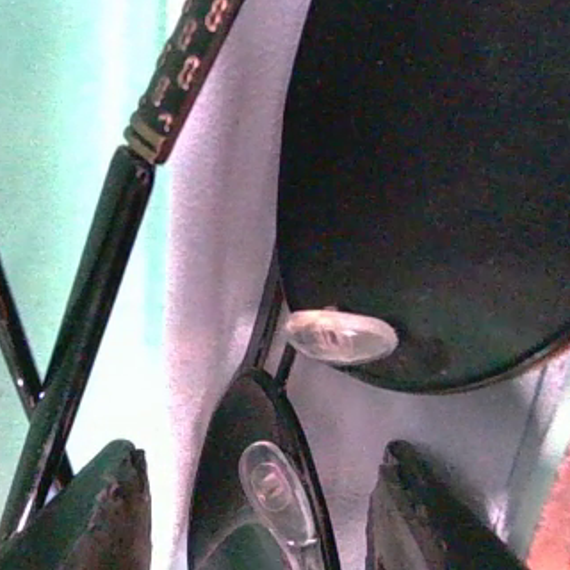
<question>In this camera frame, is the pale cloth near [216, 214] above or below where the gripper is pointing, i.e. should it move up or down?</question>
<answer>Up</answer>
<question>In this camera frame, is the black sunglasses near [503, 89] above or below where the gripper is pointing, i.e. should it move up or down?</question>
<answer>Up</answer>
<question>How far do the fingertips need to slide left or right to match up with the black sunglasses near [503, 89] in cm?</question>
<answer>Right 2.4cm</answer>
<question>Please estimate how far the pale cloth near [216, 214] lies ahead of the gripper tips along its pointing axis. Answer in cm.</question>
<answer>Around 2.2cm</answer>
